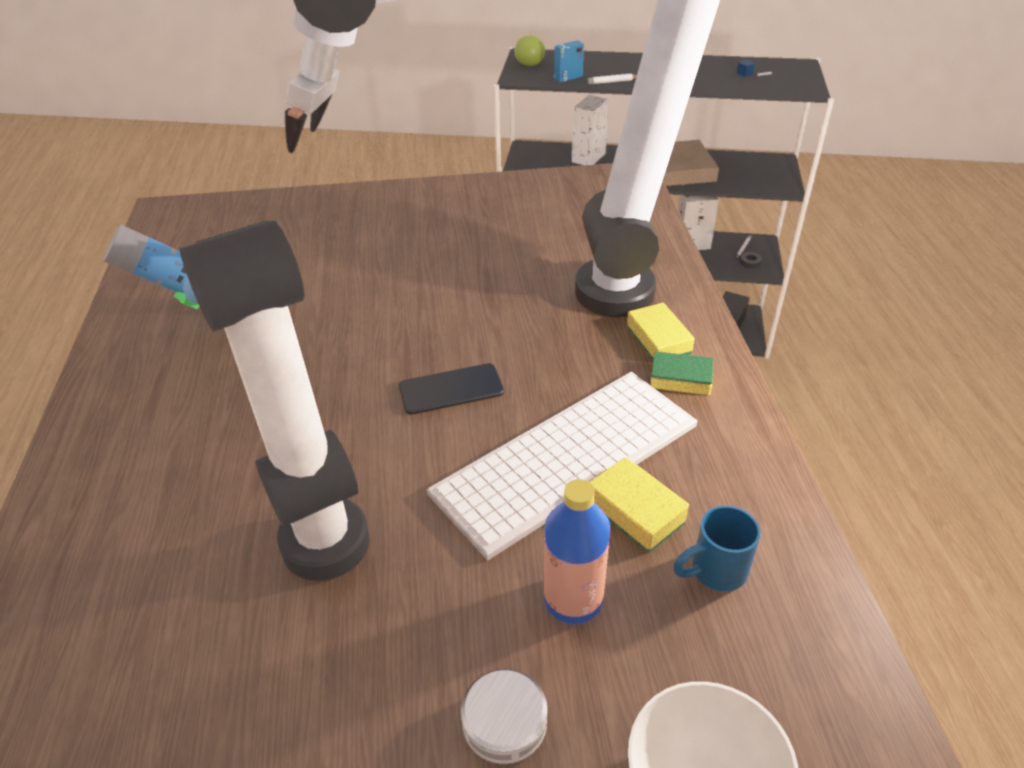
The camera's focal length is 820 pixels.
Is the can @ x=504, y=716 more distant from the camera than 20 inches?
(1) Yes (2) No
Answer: 1
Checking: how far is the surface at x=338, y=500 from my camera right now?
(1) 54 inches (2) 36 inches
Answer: 2
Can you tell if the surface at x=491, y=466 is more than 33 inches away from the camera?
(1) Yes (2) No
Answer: 1
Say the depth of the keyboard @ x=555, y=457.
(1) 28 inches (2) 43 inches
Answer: 2
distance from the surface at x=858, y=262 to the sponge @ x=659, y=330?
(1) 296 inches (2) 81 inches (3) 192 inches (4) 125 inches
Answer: 2
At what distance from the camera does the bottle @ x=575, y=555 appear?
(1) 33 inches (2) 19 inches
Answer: 1
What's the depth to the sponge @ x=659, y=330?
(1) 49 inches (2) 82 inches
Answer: 1
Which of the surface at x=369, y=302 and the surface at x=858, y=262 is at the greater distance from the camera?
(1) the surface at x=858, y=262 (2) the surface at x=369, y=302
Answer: 1
